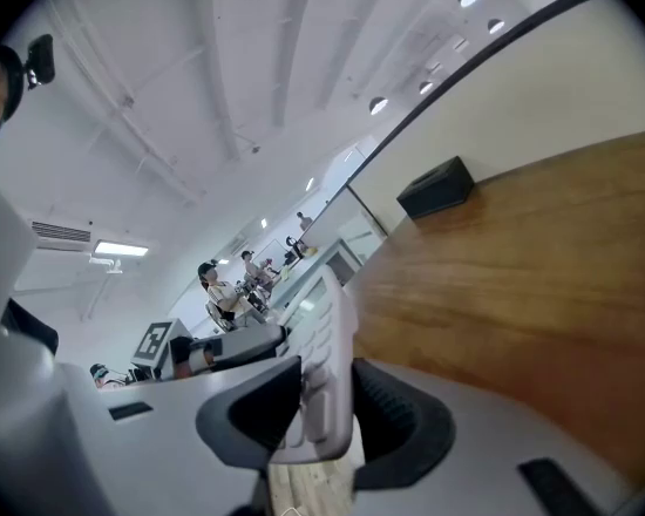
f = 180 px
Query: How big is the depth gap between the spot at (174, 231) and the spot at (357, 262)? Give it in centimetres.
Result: About 176 cm.
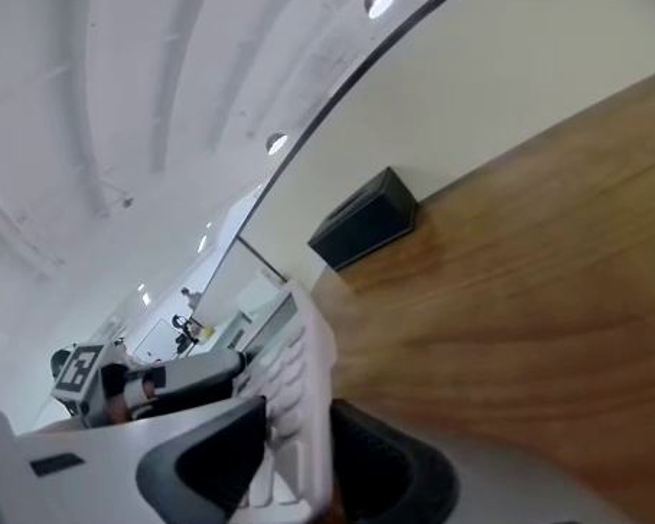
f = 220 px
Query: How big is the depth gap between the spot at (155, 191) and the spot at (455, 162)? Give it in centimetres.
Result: About 267 cm.
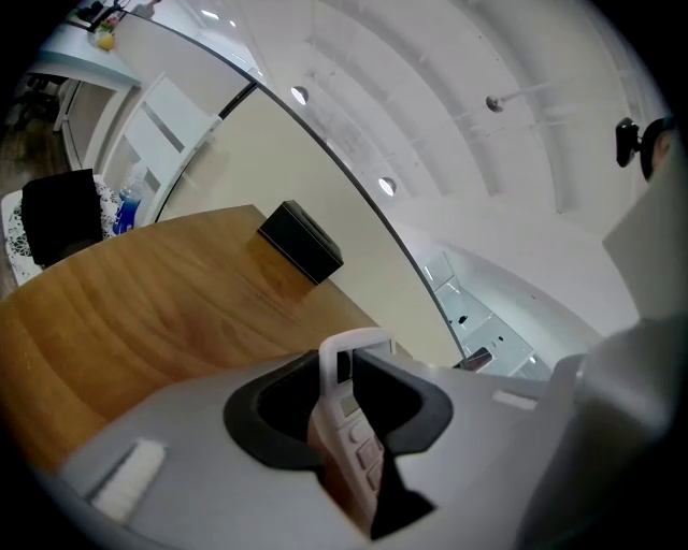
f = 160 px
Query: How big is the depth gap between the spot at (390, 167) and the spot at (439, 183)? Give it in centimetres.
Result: About 52 cm.
